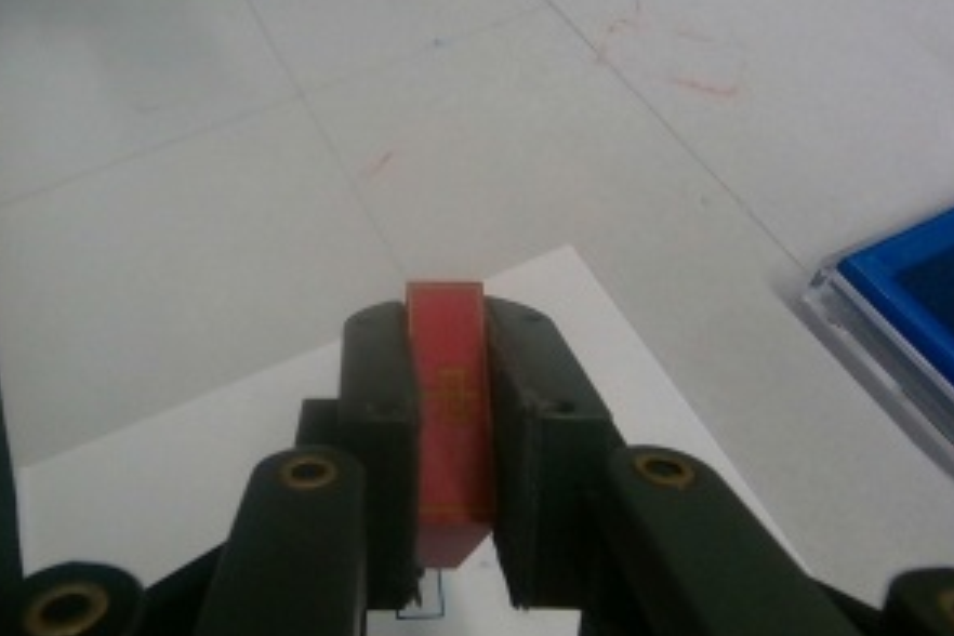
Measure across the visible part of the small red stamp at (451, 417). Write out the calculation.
Actual size ≈ 4.1 cm
Edge pixels: (444, 285), (460, 563)
Apparent size = √((460 - 444)² + (563 - 285)²) = 278 px
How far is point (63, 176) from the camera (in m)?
0.218
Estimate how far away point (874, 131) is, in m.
0.198
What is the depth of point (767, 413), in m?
0.159
